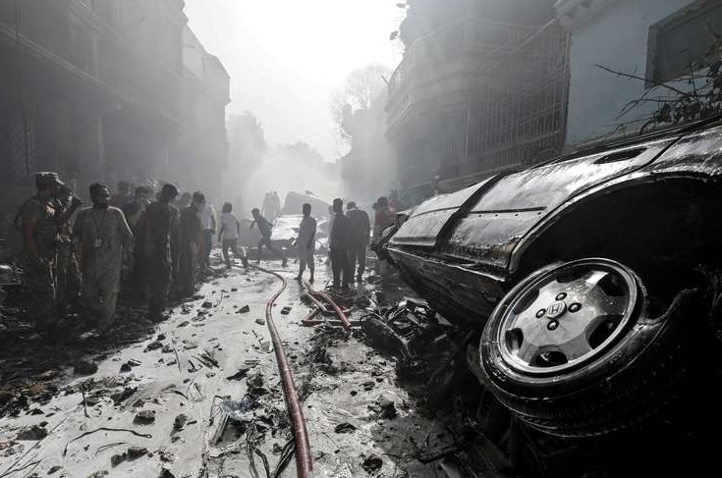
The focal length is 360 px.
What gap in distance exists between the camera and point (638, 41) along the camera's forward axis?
19.9 ft

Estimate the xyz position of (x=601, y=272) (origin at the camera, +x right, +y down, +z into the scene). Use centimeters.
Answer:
(97, 14, 146)

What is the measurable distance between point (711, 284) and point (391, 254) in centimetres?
305

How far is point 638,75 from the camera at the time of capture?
606 cm

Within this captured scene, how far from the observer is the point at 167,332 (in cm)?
478

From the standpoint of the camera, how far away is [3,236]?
7.45m

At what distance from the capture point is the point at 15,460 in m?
2.14

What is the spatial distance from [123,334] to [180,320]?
0.89m

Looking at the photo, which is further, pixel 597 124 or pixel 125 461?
pixel 597 124

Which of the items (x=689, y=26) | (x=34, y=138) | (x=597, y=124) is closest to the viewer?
(x=689, y=26)

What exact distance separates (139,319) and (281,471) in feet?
13.5

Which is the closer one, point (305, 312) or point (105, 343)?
point (105, 343)

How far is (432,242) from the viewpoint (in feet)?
9.59

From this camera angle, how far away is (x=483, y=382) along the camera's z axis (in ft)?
4.98

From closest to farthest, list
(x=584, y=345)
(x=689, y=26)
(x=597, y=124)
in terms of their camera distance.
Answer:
(x=584, y=345) < (x=689, y=26) < (x=597, y=124)

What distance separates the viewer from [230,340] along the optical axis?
14.8 ft

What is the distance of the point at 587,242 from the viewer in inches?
73.9

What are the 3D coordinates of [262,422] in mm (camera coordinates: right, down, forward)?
(-735, 1376, 2642)

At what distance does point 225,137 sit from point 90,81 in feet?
64.0

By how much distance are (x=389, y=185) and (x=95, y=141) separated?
2046 cm

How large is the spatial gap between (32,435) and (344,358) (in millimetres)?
2604

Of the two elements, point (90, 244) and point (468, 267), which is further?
point (90, 244)

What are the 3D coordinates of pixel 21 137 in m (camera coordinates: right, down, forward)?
(-8.56, -2.54, 8.89)
